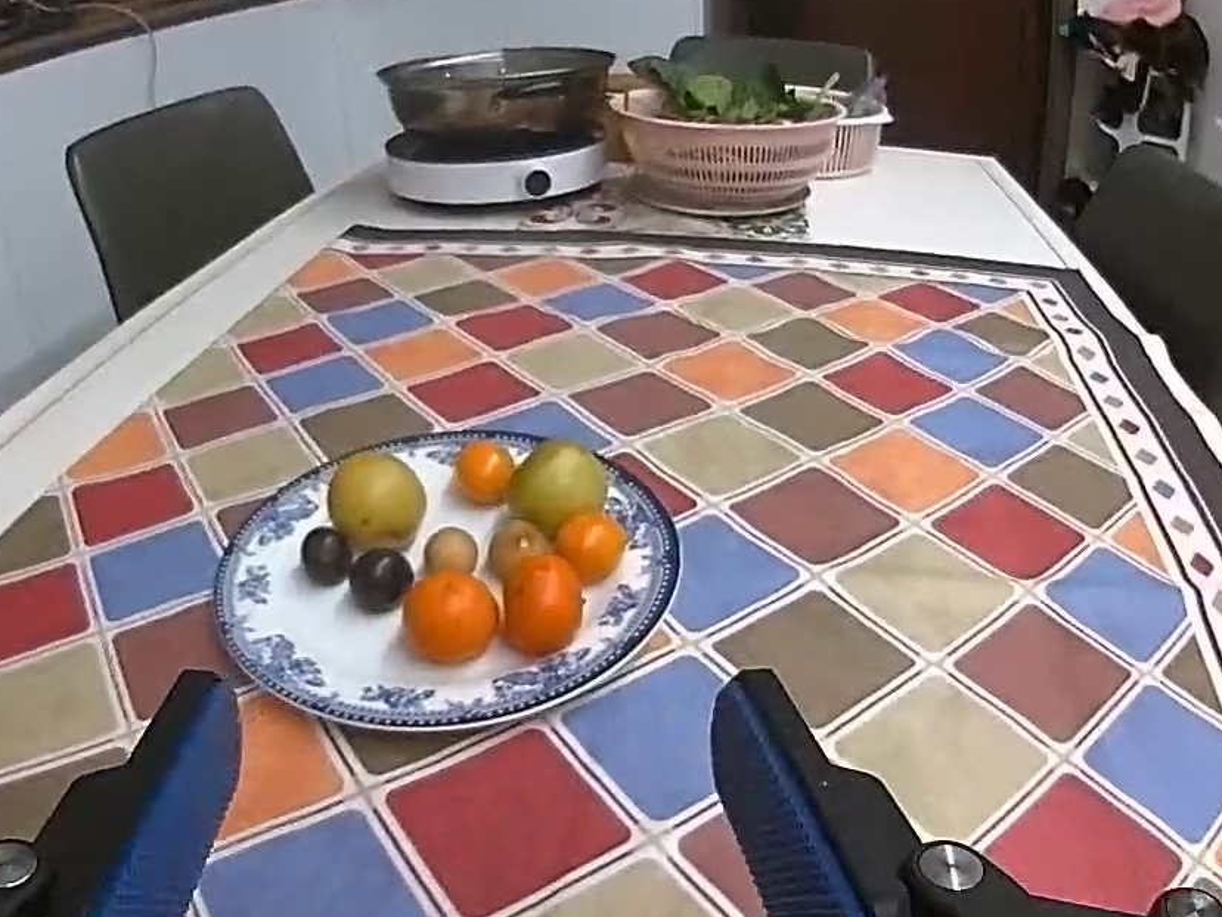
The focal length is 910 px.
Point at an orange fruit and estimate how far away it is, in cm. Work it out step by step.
Position in the image: (449, 612)
Endpoints: (403, 617), (499, 617)
Span in pixels = 499 - 403 = 96 px
True span ~ 3.9 cm
Depth = focal length * true span / span in pixels = 910 * 3.9 / 96 = 37.0 cm
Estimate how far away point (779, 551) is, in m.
0.42
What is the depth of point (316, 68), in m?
1.97
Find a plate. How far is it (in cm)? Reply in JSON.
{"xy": [301, 638], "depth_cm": 39.0}
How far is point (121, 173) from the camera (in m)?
0.97
